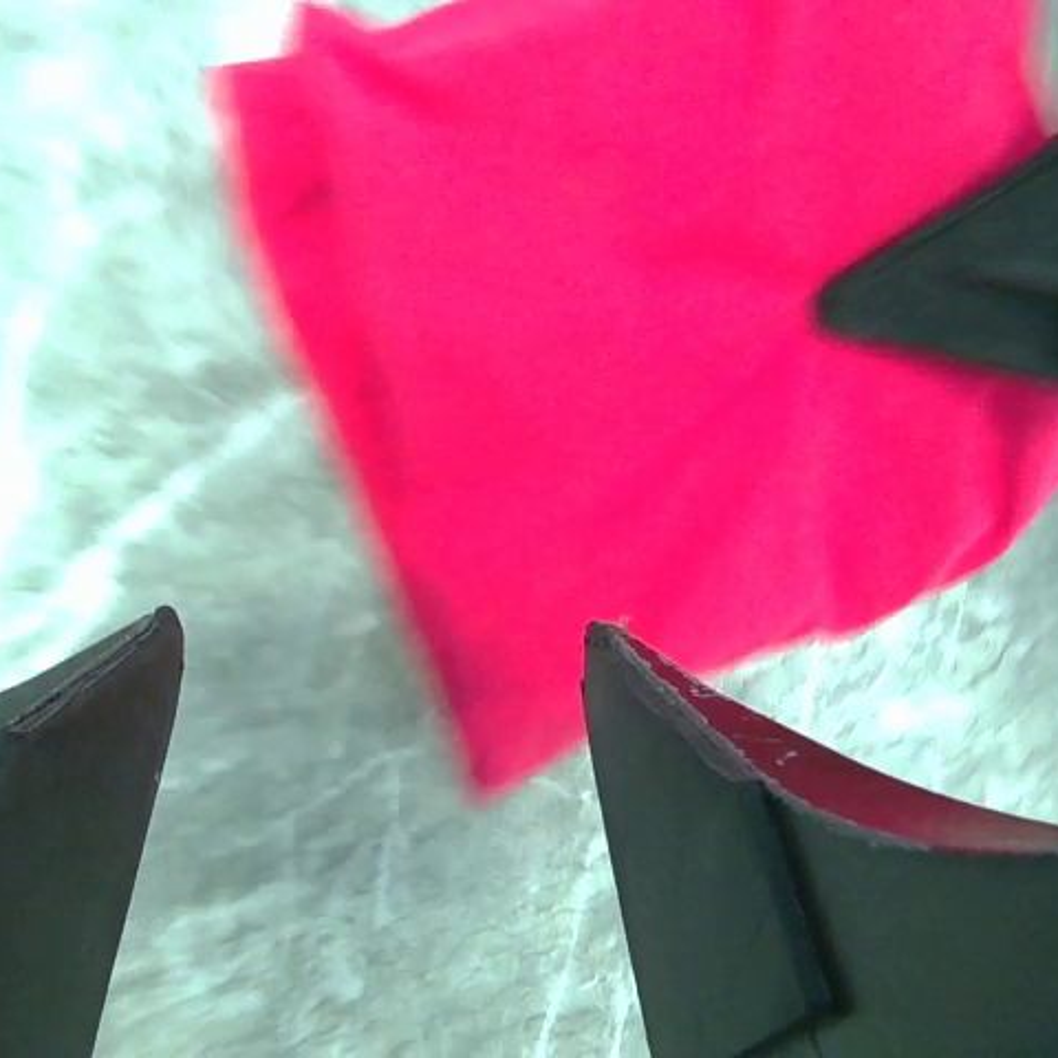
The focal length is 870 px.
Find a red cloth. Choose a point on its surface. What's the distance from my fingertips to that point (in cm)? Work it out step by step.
Where the fingertips would meet: at (379, 637), depth ≈ 14.9 cm
Red cloth: at (545, 225), depth ≈ 25.4 cm
Forward = object depth - fingertip depth = 25.4 - 14.9 = 10.5 cm
Right of the fingertips ≈ 4.5 cm
Down from the fingertips ≈ -10.9 cm
Distance = √(forward² + right² + down²) = √(10.5² + 4.5² + (-10.9)²) = 15.8 cm
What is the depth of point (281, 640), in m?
0.25
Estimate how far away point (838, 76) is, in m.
0.25
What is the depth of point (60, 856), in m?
0.10
